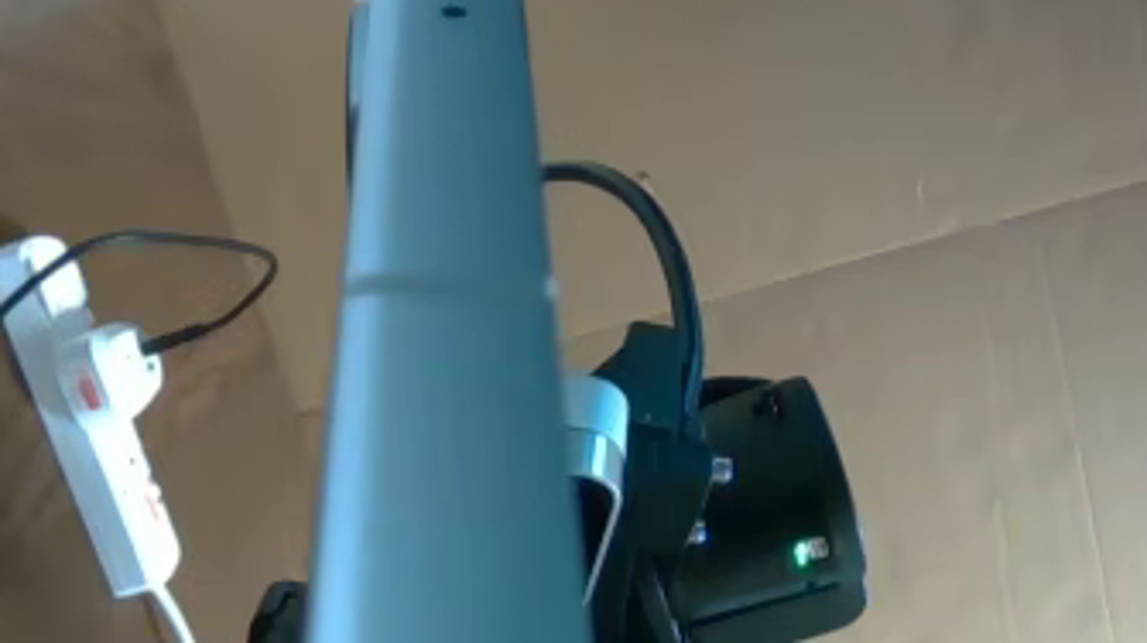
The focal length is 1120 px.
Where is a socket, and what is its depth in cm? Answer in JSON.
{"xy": [94, 432], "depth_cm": 61.1}
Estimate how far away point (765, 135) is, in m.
0.909
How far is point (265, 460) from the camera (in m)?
0.941
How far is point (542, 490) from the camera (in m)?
0.075
